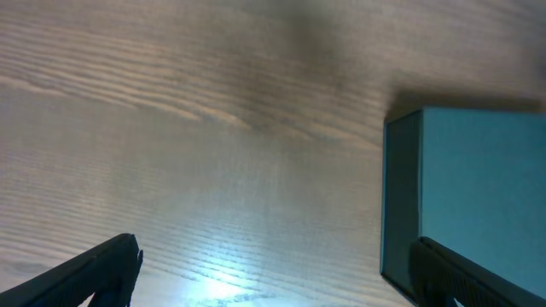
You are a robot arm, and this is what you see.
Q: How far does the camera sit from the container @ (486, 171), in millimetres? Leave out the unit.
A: 250
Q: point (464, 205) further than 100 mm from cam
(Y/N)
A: Y
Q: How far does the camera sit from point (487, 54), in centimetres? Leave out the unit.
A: 35.0
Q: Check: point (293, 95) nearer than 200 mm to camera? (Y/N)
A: N
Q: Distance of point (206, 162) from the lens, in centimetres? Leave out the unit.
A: 32.1
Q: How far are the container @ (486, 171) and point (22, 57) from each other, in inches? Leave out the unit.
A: 20.1
